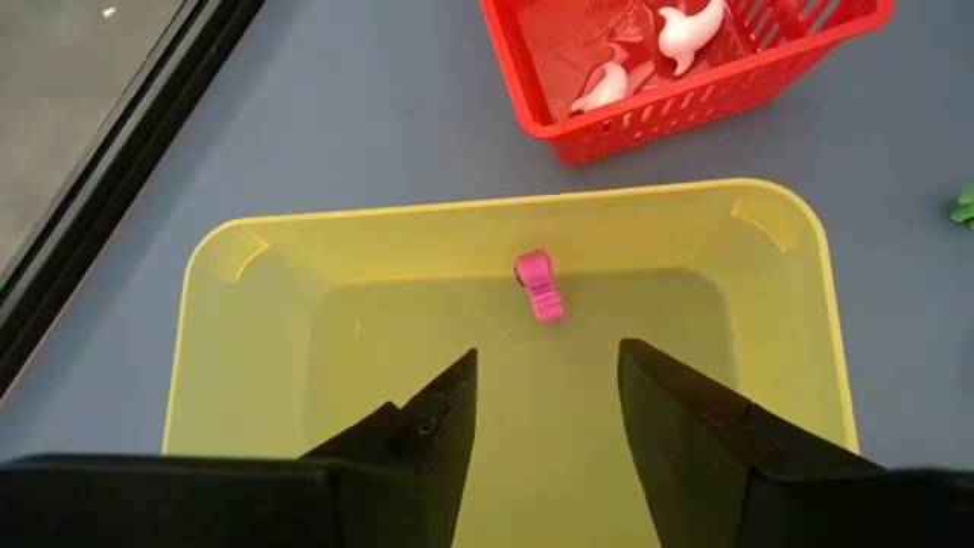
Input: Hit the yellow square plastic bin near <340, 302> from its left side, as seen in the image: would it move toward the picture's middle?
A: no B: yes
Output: B
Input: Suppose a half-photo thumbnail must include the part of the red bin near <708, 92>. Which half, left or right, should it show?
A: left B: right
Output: B
